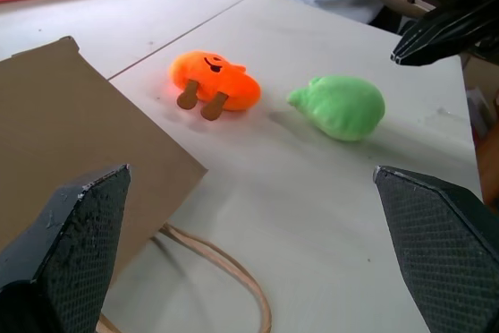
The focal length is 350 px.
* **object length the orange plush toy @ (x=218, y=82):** 8.9 centimetres
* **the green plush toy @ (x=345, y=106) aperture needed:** 7.9 centimetres
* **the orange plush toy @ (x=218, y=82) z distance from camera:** 33.9 centimetres
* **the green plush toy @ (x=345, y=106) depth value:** 34.3 centimetres
